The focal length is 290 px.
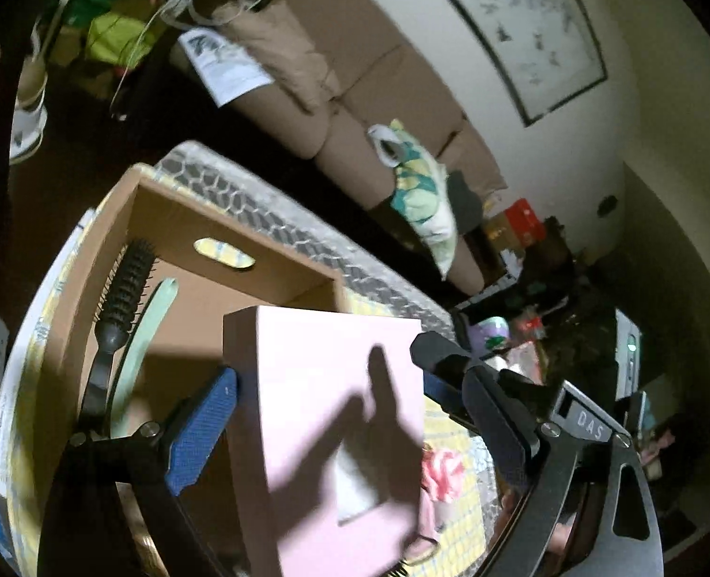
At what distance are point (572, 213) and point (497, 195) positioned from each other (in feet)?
4.147

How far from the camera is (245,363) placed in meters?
0.107

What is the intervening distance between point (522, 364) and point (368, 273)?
58.3 centimetres

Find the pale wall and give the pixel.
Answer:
[647,101]

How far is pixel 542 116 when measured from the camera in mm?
1499

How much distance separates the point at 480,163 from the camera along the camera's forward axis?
1.541 m

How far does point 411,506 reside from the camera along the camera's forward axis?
123 millimetres

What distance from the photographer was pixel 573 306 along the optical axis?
277.8 centimetres

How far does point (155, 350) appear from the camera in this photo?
0.201m

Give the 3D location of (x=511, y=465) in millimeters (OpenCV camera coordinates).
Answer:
(45, 50, 63)

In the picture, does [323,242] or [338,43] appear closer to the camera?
[323,242]

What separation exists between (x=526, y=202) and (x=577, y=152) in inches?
27.37

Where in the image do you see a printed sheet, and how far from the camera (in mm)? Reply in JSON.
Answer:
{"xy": [226, 63], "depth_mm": 579}

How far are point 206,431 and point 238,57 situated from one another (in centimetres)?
92.8

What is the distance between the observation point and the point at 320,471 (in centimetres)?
10.2

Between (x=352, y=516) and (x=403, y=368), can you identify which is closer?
(x=352, y=516)

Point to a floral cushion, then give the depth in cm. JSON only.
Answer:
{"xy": [425, 195], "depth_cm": 102.2}

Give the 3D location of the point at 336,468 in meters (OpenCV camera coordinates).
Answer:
(-0.008, 0.076, 0.106)

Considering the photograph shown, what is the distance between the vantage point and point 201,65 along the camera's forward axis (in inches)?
21.43

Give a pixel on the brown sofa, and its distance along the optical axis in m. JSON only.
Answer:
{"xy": [354, 91], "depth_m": 1.162}
